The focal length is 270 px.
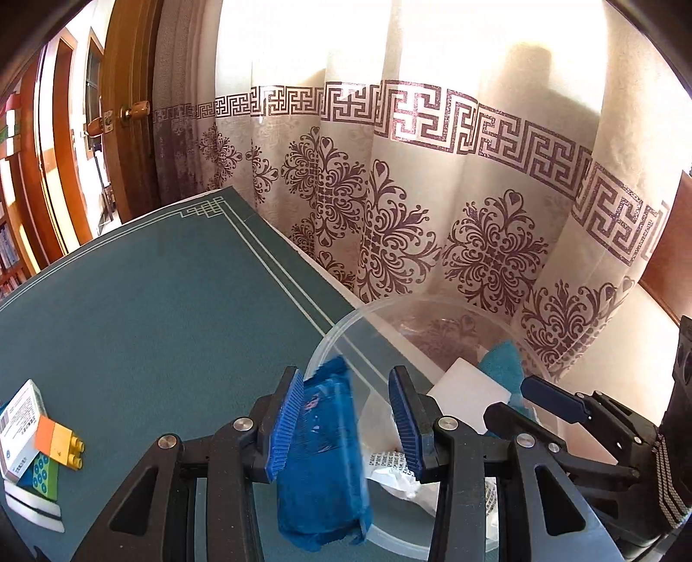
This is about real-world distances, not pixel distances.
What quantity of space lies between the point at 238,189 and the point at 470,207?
49.1 cm

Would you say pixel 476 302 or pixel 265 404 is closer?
pixel 265 404

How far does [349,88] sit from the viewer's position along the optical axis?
0.214 m

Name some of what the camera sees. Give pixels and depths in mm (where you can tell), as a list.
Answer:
- wooden door (130,108)
- patterned curtain (433,195): 186 mm
- blue wrapped packet (320,454)
- small white box (22,424)
- yellow-orange block (65,441)
- clear plastic bowl (329,337)

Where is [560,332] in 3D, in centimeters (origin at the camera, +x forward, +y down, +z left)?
(18.2, 2.5, -19.0)

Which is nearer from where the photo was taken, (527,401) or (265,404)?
(265,404)

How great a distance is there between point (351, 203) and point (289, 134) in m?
0.171

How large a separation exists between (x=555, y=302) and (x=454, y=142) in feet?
0.509

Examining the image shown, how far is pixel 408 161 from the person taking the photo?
0.568 feet

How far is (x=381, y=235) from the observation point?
0.226 metres

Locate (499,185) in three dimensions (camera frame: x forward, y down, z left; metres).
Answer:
(0.199, -0.110, -0.139)

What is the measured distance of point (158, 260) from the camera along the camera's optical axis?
286 mm

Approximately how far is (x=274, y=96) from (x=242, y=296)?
0.934 feet

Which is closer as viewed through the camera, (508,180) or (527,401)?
(527,401)

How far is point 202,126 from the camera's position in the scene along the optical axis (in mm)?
582

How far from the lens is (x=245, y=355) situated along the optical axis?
217mm

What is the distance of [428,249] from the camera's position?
0.217 meters

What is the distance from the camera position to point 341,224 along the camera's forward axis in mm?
336
